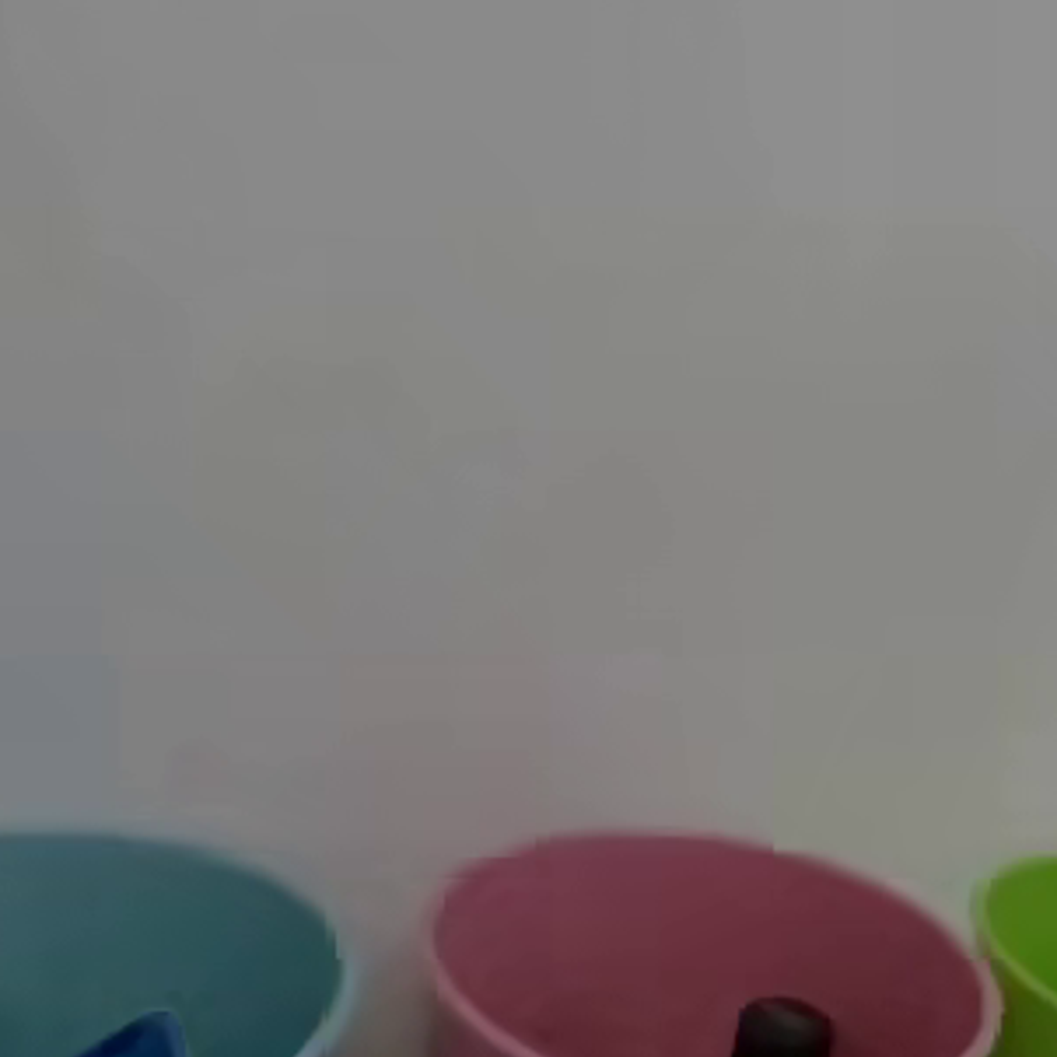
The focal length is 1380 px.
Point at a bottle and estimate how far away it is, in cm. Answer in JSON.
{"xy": [771, 1048], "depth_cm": 42.6}
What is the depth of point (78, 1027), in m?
0.401
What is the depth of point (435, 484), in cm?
44.9
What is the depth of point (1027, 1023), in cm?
39.8
